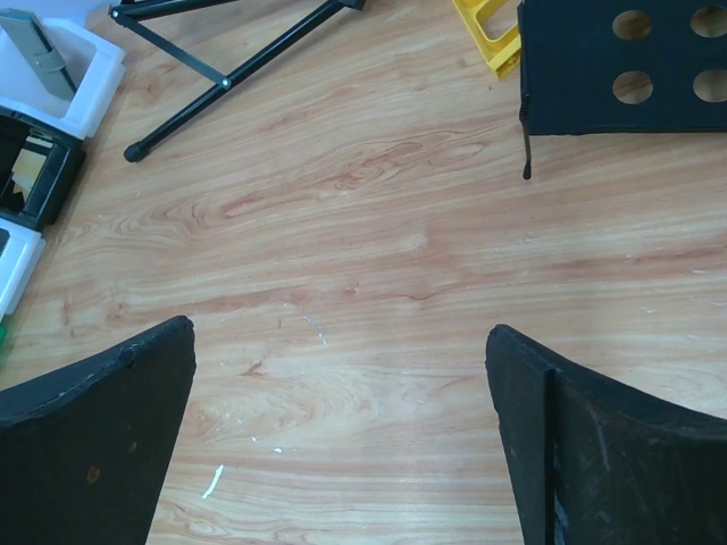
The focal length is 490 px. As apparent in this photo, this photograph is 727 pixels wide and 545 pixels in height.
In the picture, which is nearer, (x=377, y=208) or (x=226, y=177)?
(x=377, y=208)

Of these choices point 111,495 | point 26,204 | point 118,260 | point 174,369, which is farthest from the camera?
point 26,204

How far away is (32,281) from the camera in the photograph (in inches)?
23.51

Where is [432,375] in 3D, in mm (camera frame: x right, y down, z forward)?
(49, 74, 353)

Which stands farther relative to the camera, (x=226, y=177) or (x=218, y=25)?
(x=218, y=25)

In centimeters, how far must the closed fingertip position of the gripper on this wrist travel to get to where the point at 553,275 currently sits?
23.0

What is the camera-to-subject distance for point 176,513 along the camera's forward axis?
0.422 metres

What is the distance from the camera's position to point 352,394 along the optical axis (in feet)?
1.236

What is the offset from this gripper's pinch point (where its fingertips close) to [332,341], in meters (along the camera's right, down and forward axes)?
(-0.018, 0.038, 0.246)

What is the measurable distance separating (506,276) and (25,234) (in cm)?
54.3

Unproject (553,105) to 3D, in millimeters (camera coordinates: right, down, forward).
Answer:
(110, -97, 281)

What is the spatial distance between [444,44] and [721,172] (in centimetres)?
23.2

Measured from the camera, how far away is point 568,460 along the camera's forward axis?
0.091 m

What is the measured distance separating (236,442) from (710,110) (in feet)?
1.342

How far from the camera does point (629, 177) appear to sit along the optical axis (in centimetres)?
32.7

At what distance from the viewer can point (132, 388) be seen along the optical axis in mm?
107

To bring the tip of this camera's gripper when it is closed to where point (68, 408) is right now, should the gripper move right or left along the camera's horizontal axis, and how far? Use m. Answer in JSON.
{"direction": "left", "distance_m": 0.044}

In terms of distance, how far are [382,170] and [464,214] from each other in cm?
8.4

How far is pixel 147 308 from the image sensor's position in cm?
49.8

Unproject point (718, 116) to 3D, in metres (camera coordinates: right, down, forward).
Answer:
(0.201, -0.088, 0.275)

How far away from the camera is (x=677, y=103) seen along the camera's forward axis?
0.279 metres

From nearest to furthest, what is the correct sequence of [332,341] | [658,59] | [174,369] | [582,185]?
[174,369]
[658,59]
[582,185]
[332,341]

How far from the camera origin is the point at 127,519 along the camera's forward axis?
105mm

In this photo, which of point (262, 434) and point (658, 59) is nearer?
point (658, 59)

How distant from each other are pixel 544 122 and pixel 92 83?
0.540 metres

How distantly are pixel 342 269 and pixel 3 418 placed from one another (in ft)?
1.096

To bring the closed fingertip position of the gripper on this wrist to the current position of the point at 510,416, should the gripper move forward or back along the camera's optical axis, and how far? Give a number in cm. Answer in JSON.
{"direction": "back", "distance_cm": 2.6}
